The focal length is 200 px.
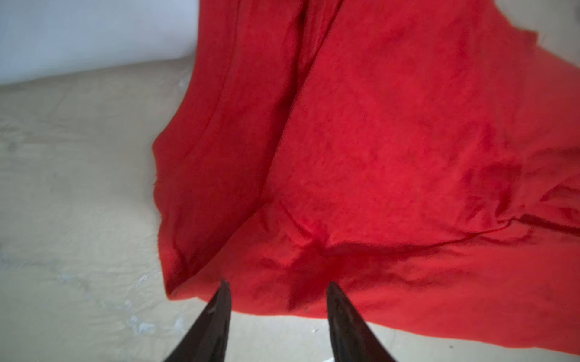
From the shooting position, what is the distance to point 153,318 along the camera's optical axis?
13.9 cm

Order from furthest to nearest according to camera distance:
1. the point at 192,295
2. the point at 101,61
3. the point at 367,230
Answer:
the point at 367,230, the point at 192,295, the point at 101,61

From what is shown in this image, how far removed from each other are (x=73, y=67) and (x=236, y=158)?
95 mm

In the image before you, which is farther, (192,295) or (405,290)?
(405,290)

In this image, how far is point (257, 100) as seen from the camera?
13.1cm

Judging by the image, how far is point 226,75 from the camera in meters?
0.126

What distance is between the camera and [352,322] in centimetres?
6.9

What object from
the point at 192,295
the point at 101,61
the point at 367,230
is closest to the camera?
the point at 101,61

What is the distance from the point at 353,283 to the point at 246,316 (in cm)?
8.1

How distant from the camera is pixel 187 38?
0.113 metres

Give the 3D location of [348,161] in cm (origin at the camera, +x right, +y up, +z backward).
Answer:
(4.8, 0.9, -14.0)

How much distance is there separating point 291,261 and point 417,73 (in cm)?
15.2

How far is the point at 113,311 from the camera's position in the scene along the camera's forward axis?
0.135m

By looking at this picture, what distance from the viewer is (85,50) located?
10.3 centimetres

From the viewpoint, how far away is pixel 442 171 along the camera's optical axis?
15.2cm

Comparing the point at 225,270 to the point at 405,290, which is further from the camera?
the point at 405,290

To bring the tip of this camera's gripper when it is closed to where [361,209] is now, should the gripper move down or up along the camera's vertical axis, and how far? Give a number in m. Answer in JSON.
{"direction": "up", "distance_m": 0.027}

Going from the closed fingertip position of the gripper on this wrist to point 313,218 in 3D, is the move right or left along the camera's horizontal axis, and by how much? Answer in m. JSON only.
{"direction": "right", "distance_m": 0.025}

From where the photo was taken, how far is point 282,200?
0.137 meters

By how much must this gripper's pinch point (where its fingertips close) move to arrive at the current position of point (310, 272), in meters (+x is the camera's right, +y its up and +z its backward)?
(0.023, -0.013, -0.048)

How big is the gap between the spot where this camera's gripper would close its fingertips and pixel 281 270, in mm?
45

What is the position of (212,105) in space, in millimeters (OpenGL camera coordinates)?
(-42, 41, -128)

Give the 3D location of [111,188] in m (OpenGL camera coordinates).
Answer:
(-0.105, -0.008, -0.127)

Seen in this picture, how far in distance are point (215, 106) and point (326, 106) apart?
0.234 feet

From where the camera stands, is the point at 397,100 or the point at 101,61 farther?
the point at 397,100

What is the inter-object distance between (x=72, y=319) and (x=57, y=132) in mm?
112

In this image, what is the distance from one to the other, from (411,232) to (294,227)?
0.302ft
